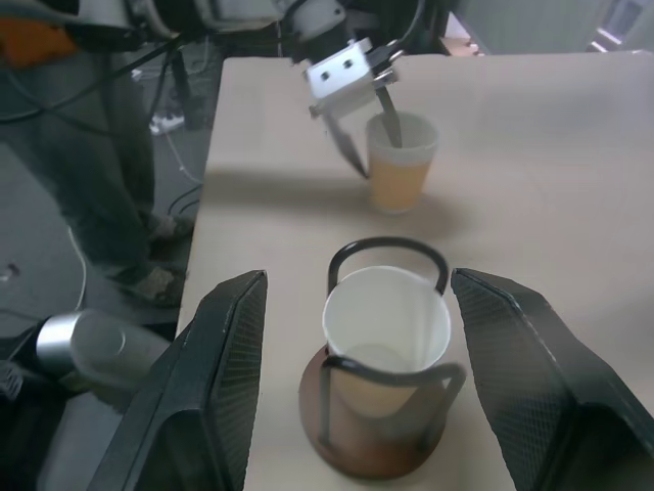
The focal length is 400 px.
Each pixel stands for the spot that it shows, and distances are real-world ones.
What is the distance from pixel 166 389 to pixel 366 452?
0.230 metres

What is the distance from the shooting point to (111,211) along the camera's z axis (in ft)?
3.093

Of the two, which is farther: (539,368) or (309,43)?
(309,43)

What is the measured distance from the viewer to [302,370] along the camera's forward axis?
299 millimetres

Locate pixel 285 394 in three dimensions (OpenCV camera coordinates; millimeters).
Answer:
(-26, 106, 287)

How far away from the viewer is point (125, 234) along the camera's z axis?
1.012m

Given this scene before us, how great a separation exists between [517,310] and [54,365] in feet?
1.474

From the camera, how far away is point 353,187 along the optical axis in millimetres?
446

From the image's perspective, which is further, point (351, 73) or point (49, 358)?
point (49, 358)

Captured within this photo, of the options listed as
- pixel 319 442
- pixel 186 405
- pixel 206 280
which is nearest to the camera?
pixel 186 405

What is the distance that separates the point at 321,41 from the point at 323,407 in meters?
0.274

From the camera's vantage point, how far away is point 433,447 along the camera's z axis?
0.861 ft

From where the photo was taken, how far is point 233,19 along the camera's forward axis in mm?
312

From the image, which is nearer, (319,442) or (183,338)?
(183,338)

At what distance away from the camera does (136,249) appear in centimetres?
106.6

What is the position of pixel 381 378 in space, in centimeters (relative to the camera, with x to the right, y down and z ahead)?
(2.6, 5.9, 17.7)

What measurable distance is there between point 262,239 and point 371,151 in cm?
13.3

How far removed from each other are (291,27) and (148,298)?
3.281 feet

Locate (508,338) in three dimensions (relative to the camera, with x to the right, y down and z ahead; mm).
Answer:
(35, 17, 75)

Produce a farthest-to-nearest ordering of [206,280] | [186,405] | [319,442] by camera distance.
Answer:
[206,280] → [319,442] → [186,405]

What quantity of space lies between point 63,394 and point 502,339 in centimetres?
46.2

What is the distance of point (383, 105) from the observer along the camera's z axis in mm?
364

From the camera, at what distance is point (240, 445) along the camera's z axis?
2.86 inches
